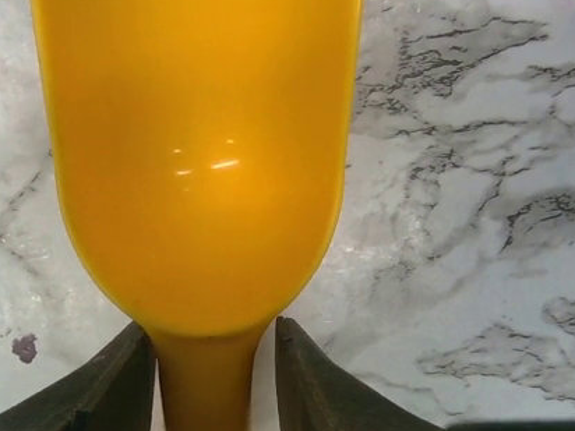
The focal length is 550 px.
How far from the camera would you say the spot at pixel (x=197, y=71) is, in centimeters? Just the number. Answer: 11.0
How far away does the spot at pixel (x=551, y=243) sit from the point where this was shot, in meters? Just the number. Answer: 0.168
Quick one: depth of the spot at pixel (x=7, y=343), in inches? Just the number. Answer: 6.1
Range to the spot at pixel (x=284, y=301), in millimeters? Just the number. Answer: 122
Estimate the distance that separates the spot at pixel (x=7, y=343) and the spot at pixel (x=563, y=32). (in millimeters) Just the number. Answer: 179
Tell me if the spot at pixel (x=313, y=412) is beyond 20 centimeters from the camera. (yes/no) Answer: no
